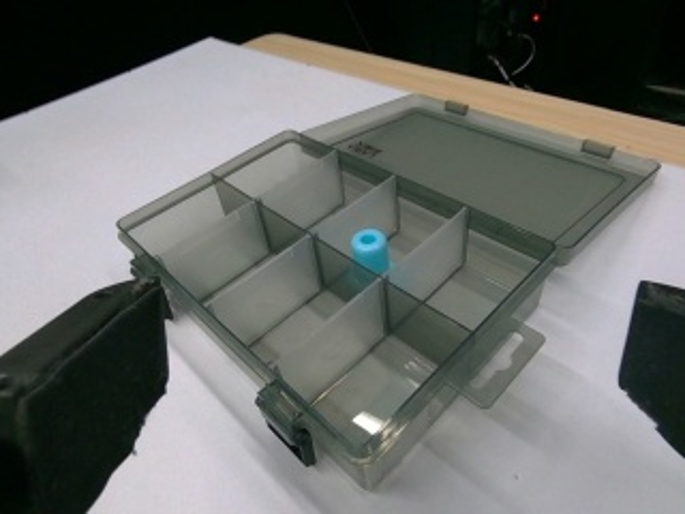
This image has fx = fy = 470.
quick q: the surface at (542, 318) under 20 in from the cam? yes
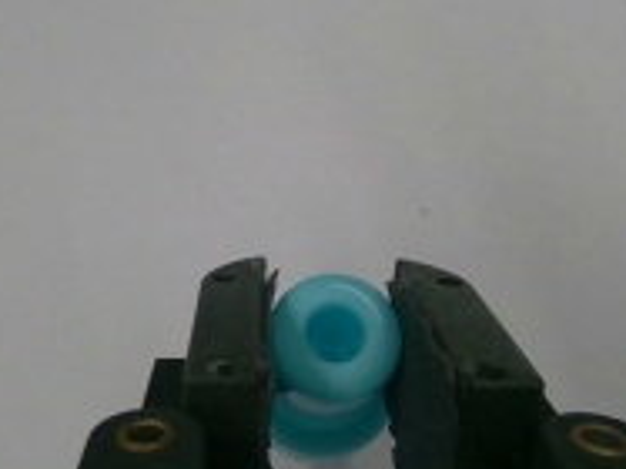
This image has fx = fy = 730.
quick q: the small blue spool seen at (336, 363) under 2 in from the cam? no
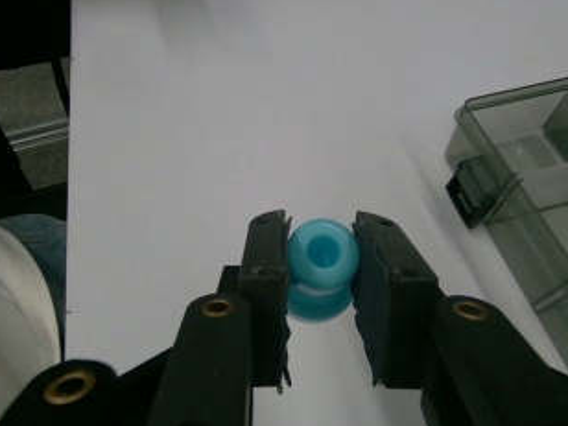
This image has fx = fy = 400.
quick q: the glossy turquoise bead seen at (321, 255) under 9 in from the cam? yes
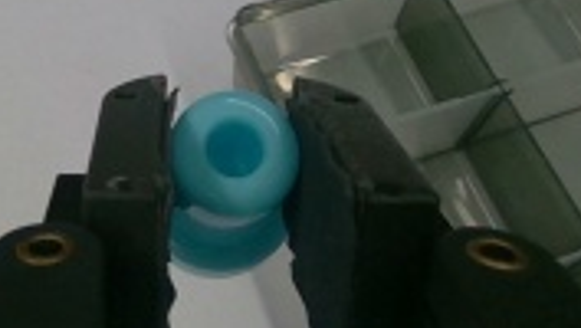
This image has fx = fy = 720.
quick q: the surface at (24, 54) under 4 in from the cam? no
